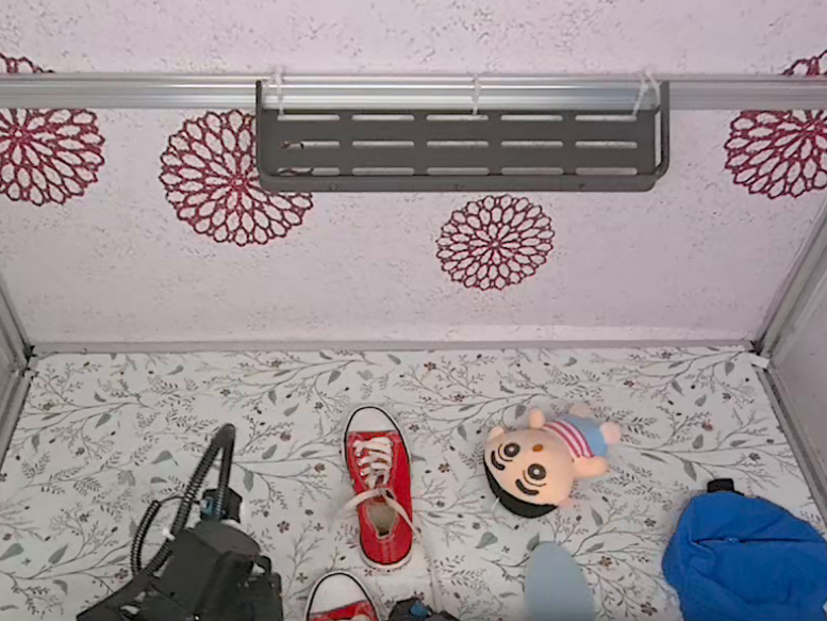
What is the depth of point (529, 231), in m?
1.140
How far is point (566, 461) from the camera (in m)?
1.015
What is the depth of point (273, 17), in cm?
89.4
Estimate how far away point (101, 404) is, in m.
1.172
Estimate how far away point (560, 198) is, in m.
1.090
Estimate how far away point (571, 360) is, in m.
1.229
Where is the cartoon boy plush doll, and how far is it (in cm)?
(532, 467), 99.2 cm
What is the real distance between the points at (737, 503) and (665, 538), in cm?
10.5
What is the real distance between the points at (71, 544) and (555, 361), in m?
0.746
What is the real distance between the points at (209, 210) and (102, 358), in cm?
30.0
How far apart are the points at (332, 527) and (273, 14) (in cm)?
61.4
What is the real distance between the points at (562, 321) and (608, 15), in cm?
47.7
